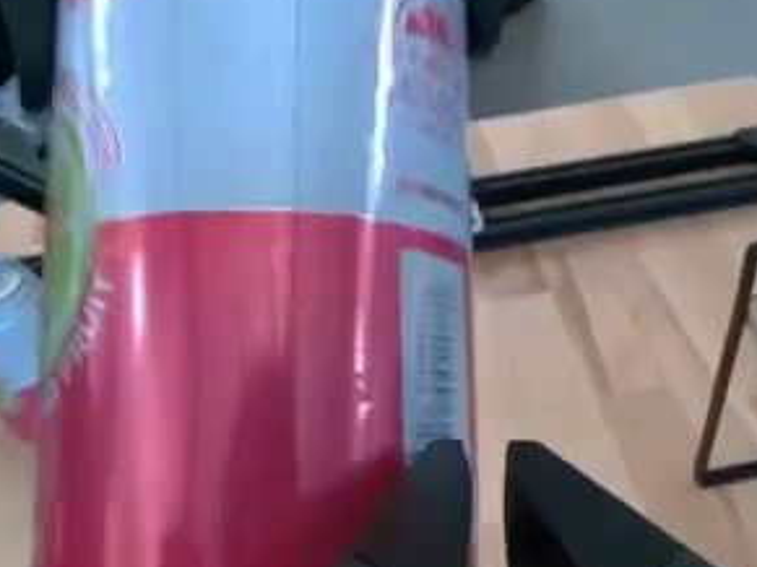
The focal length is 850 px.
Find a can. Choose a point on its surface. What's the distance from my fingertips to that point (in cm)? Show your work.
Where the fingertips would meet: pixel (477, 491), depth ~ 10.9 cm
Can: pixel (258, 271), depth ~ 10.3 cm
Forward = object depth - fingertip depth = 10.3 - 10.9 = -0.6 cm
Right of the fingertips ~ -2.7 cm
Down from the fingertips ~ -2.8 cm
Straight-line distance = sqrt(forward**2 + right**2 + down**2) = sqrt((-0.6)**2 + (-2.7)**2 + (-2.8)**2) = 3.9 cm
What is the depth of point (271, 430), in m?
0.102
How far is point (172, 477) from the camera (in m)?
0.103
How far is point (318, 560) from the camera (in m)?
0.102
